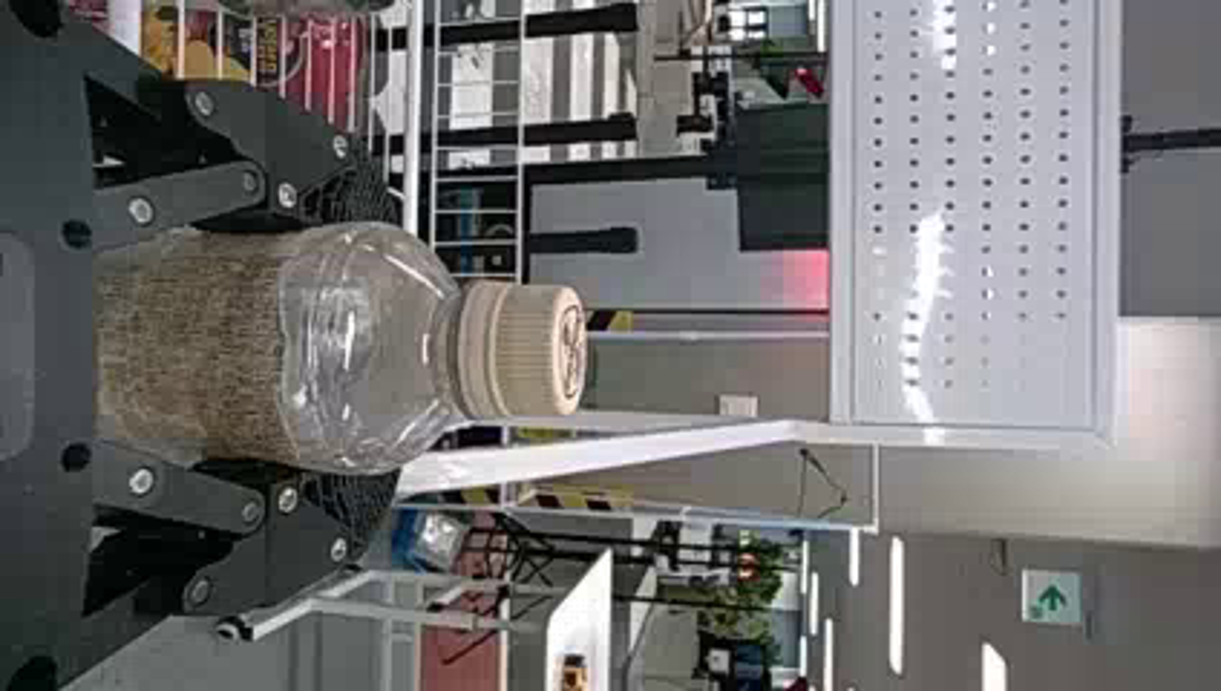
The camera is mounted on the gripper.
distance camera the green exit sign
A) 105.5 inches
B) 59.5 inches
A
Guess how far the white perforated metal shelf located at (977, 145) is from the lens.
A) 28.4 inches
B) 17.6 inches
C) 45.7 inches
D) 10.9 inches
B
